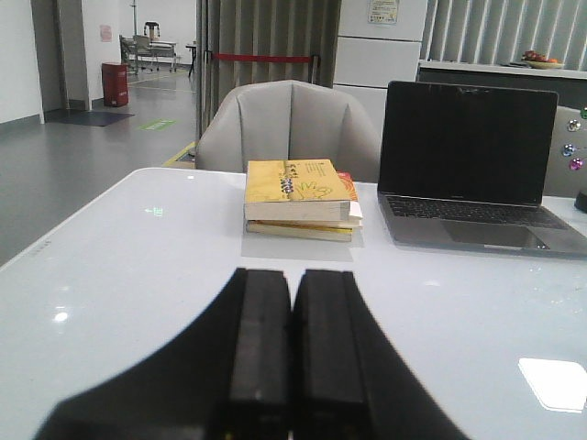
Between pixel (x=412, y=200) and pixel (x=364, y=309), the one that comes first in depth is pixel (x=364, y=309).
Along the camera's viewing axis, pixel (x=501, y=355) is 16.6 inches out.
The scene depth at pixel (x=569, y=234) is 27.7 inches.
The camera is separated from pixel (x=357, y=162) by 45.1 inches.
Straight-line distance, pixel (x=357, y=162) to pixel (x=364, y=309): 41.9 inches.
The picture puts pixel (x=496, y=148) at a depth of 32.1 inches.
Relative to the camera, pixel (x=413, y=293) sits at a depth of 20.4 inches.
